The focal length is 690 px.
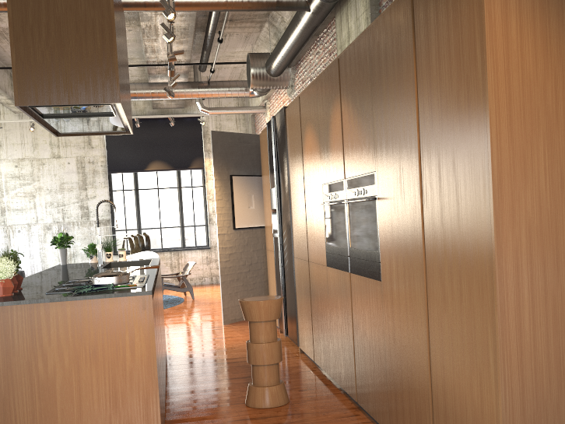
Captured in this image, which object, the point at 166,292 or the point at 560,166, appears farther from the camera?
the point at 166,292

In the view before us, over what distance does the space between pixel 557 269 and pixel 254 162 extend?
8857 millimetres

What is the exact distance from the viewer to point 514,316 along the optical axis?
10.5 feet

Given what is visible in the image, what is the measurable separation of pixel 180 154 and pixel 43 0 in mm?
13763

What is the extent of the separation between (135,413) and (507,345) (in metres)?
2.54

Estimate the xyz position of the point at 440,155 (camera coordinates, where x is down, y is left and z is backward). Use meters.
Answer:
(-0.31, -0.86, -3.78)

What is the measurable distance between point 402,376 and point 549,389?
57.4 inches

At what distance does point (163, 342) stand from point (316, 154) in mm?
2652

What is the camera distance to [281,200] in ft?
29.7

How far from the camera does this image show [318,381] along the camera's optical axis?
22.7 ft

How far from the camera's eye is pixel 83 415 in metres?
4.48

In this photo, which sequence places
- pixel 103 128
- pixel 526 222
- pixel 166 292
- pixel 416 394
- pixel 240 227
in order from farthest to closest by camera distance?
1. pixel 166 292
2. pixel 240 227
3. pixel 103 128
4. pixel 416 394
5. pixel 526 222

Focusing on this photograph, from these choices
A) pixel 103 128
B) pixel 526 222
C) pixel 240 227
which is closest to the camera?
pixel 526 222

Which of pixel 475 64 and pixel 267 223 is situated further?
pixel 267 223

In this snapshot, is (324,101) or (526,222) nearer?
(526,222)

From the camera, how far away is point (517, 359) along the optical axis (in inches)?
126

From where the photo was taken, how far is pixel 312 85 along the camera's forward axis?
22.6 ft

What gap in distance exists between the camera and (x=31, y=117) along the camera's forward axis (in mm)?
4972

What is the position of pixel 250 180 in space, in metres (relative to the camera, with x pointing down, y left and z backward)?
(-0.52, 0.53, -11.72)

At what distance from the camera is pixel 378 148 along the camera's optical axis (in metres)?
4.87

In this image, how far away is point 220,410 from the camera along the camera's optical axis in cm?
609

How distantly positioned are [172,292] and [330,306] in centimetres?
1053

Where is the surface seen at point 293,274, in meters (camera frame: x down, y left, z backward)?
(0.77, -0.14, -8.45)
